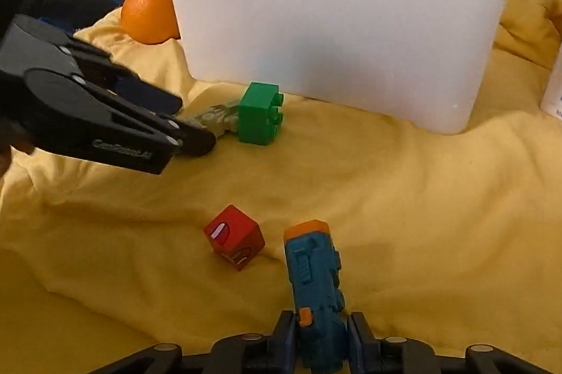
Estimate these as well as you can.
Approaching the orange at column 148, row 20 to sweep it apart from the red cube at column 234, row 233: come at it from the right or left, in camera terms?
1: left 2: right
2
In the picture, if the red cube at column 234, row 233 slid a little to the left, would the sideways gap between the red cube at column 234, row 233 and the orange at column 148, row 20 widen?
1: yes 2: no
2
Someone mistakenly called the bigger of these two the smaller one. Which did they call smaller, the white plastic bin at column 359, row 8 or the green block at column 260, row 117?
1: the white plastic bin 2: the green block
1
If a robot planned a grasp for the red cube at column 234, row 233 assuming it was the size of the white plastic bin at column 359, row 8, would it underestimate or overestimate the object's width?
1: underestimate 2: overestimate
2
